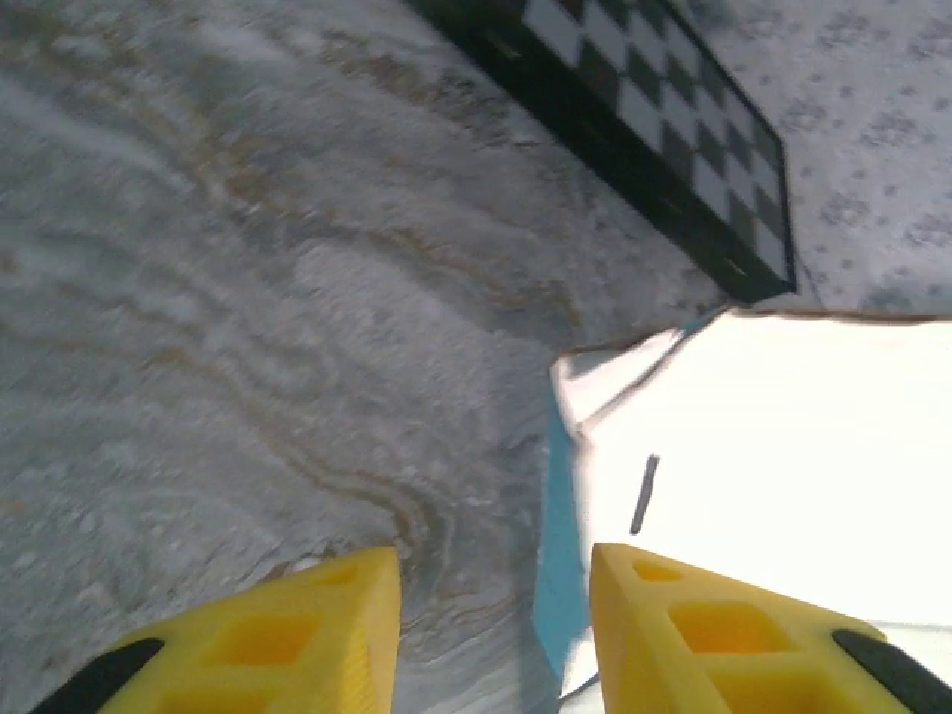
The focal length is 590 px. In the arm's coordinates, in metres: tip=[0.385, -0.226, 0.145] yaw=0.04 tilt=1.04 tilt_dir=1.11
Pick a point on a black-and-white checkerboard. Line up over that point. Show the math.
Black-and-white checkerboard: at (635, 55)
Spot straight below the gripper: (239, 592)
Error right in the image ≈ 0.191 m
Error up in the image ≈ 0.340 m
Image right, in the arm's axes = (cos(yaw), sin(yaw)) = (cos(0.04), sin(0.04)) = (0.999, 0.040)
Image up, in the arm's axes = (-sin(yaw), cos(yaw)) = (-0.040, 0.999)
Move = error right · image right + error up · image up = 0.191 · (0.999, 0.040) + 0.340 · (-0.040, 0.999) = (0.177, 0.347) m
Target = tip + move = (0.385, -0.226) + (0.177, 0.347) = (0.562, 0.121) m
Distance to move = √(0.177² + 0.347²) = 0.390 m
Lined up to begin with (within 0.02 m)? 0.390 ≥ 0.02, so no
